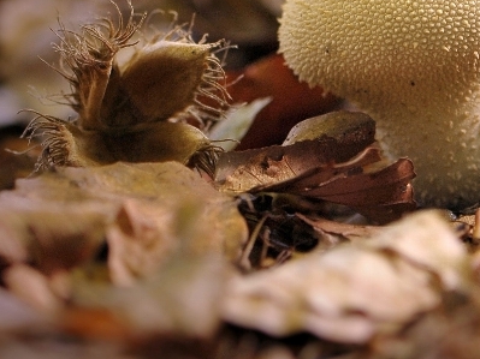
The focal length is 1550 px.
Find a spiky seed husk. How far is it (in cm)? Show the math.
Pixel: (156, 83)
Endpoints: (104, 120), (212, 46)
Apparent size = √((212 − 104)² + (120 − 46)²) = 131 px
Physical size ≈ 1.7 cm
Depth = focal length × physical size / apparent size = 1550 × 1.7 / 131 = 20.1 cm
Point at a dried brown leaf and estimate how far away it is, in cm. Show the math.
Pixel: (355, 282)
Endpoints: (227, 318), (466, 251)
Apparent size = √((466 − 227)² + (318 − 251)²) = 248 px
Physical size ≈ 2.6 cm
Depth = focal length × physical size / apparent size = 1550 × 2.6 / 248 = 16.2 cm
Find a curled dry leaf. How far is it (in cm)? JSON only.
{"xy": [39, 220], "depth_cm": 17.6}
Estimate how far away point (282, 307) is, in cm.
16.1
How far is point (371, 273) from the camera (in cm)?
16.5
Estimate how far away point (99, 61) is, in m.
0.202
